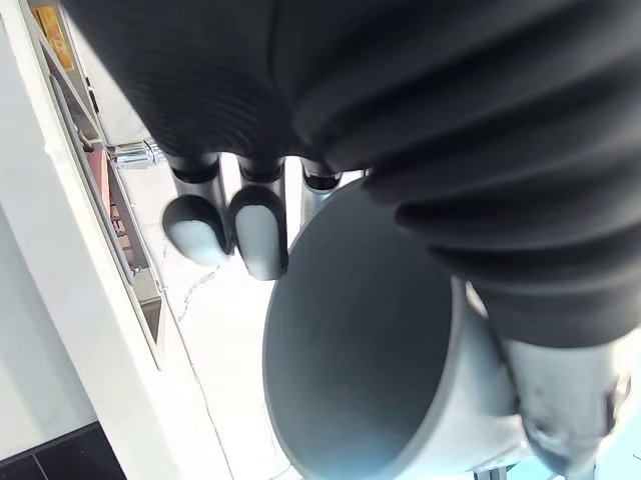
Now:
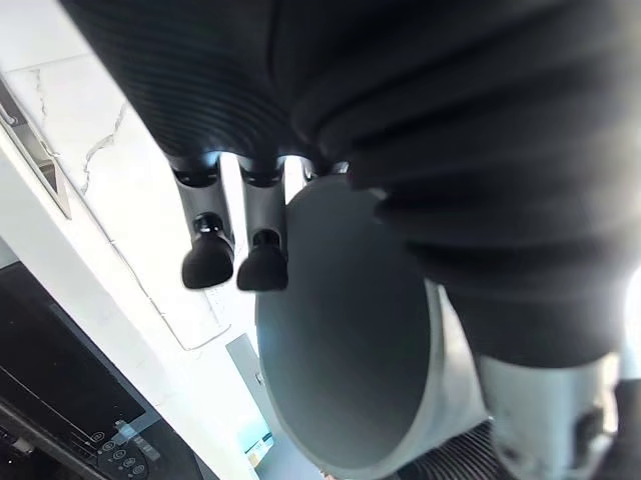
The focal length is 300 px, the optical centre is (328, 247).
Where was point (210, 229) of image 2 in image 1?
moved
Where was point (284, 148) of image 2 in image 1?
on the gripper
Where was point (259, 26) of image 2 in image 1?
on the gripper
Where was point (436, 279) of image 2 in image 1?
on the gripper
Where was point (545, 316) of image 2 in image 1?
on the gripper
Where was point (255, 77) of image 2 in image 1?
on the gripper
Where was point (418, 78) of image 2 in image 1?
on the gripper
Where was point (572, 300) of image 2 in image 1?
moved
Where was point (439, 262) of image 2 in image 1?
on the gripper
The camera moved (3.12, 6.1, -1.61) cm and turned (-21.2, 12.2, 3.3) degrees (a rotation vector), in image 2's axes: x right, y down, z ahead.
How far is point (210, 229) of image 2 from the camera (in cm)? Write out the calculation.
In image 1: it moved, so can't triangulate
Estimated depth ≈ 12.1 cm
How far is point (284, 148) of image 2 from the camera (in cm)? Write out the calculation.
In image 1: it moves with the camera, so can't triangulate
Estimated depth ≈ 9.2 cm
